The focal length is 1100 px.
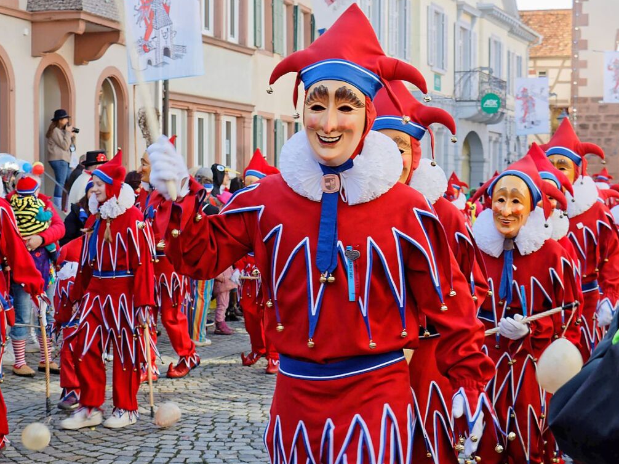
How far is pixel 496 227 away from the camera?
6.68 meters

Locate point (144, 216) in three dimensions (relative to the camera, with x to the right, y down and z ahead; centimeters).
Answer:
(-144, -13, 958)

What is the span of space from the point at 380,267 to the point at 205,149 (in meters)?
19.5

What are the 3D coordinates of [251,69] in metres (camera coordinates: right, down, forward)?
(-1.31, -3.68, 24.96)

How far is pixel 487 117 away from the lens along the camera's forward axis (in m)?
40.2

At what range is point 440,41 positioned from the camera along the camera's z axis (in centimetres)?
3828

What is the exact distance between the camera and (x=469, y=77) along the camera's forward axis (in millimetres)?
40000

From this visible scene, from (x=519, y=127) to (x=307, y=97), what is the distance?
2478cm

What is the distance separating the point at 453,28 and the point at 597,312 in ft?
105

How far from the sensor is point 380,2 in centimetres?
3266

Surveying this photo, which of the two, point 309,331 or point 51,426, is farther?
point 51,426

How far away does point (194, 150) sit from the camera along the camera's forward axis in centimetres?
2272

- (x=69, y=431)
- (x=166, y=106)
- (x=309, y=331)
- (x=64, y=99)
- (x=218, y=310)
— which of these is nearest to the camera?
(x=309, y=331)

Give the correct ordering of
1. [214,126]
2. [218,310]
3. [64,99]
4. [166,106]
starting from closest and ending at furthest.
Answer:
[166,106]
[218,310]
[64,99]
[214,126]

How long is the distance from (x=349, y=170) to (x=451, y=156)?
34.0 meters

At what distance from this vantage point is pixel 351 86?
421cm

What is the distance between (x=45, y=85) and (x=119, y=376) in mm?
10956

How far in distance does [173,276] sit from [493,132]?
3522cm

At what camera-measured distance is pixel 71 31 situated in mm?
17129

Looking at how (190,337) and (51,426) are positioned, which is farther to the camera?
(190,337)

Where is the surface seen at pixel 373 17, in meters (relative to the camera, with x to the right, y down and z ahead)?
(1.85, -6.21, 31.86)

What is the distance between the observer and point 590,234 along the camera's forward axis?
908cm

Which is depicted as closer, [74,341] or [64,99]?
[74,341]
